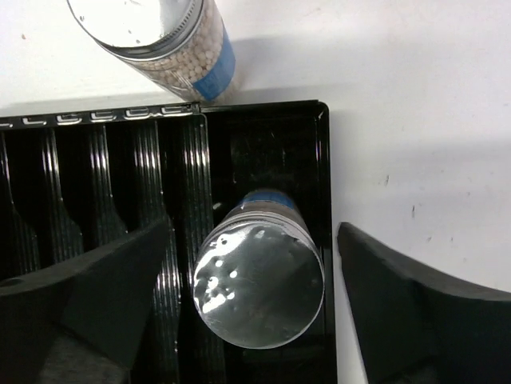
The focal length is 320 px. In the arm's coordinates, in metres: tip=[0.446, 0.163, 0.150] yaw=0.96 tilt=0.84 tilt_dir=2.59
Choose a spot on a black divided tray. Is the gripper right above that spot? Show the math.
Black divided tray: pixel (96, 172)
Going straight down, the gripper lands at: (250, 229)
Gap right in the image ≈ -0.147 m
Gap up in the image ≈ 0.030 m
Image right, in the arm's axes = (cos(yaw), sin(yaw)) = (cos(0.96), sin(0.96)) = (0.574, 0.819)
Image up, in the arm's axes = (-sin(yaw), cos(yaw)) = (-0.819, 0.574)
Move = gap right * image right + gap up * image up = -0.147 * (0.574, 0.819) + 0.030 * (-0.819, 0.574) = (-0.109, -0.103) m
New position = tip + move = (0.446, 0.163) + (-0.109, -0.103) = (0.337, 0.060) m
Distance to move = sqrt((-0.109)^2 + (-0.103)^2) = 0.150 m
Lined up (within 0.02 m)? 0.150 >= 0.02, so no
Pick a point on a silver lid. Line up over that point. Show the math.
Silver lid: pixel (258, 280)
Going straight down, the gripper lands at: (250, 229)
Gap right in the image ≈ 0.006 m
Gap up in the image ≈ -0.018 m
Image right, in the arm's axes = (cos(yaw), sin(yaw)) = (cos(0.96), sin(0.96)) = (0.574, 0.819)
Image up, in the arm's axes = (-sin(yaw), cos(yaw)) = (-0.819, 0.574)
Move = gap right * image right + gap up * image up = 0.006 * (0.574, 0.819) + (-0.018) * (-0.819, 0.574) = (0.018, -0.005) m
New position = tip + move = (0.446, 0.163) + (0.018, -0.005) = (0.464, 0.158) m
Distance to move = sqrt(0.018^2 + (-0.005)^2) = 0.019 m
Lined up before moving (within 0.02 m)? 0.019 < 0.02, so yes
